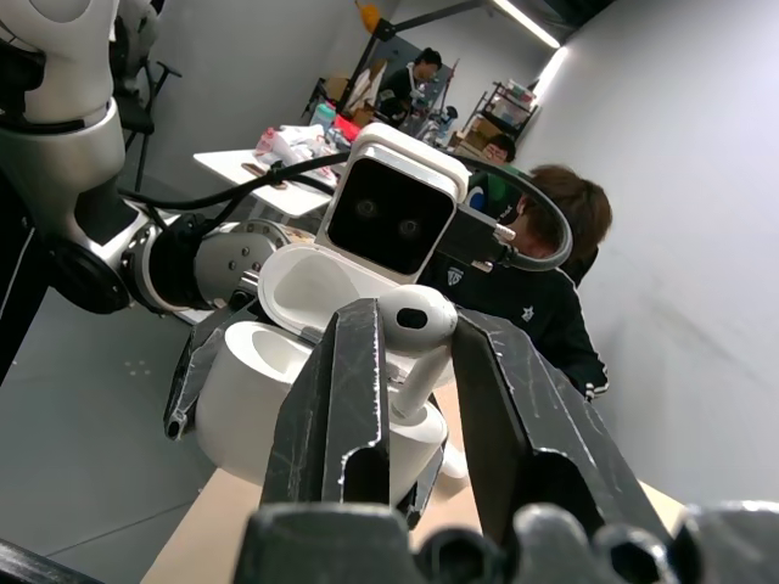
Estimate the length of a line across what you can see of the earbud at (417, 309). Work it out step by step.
Physical size ≈ 1.4 cm
Edges: (413, 284), (425, 351)
Size in pixels = √((425 - 413)² + (351 - 284)²) = 68 px
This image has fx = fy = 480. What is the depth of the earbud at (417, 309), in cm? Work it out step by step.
Distance from the camera = focal length · physical size / size in pixels = 480 · 1.4 / 68 = 9.9 cm
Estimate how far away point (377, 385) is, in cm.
6.7
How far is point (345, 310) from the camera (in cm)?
9.1
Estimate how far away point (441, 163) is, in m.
0.168
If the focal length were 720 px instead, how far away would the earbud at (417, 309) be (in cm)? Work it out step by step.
Distance from the camera = focal length · physical size / size in pixels = 720 · 1.4 / 68 = 14.8 cm
